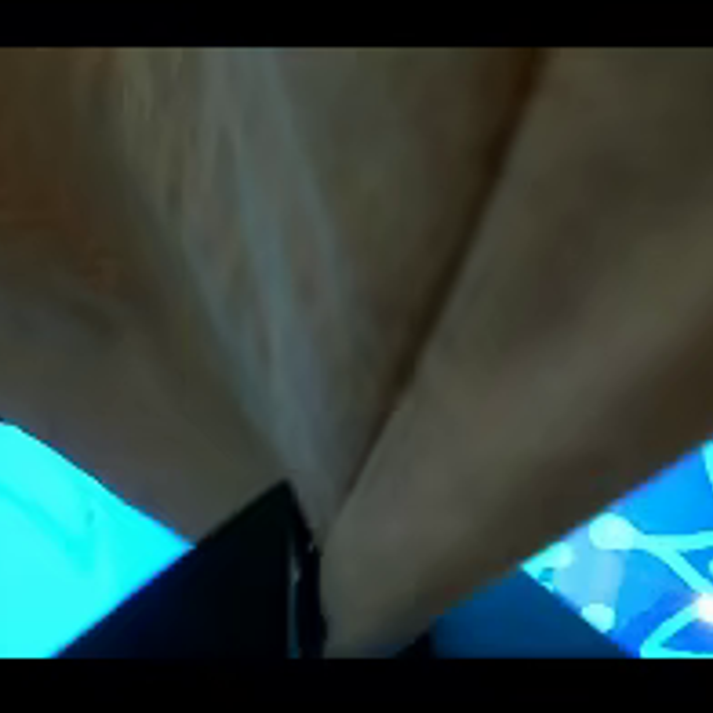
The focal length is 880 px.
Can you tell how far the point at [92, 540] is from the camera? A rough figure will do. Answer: 26 centimetres
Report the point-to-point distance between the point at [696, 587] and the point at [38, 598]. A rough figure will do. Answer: 21 centimetres
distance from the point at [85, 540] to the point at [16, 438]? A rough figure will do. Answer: 4 centimetres
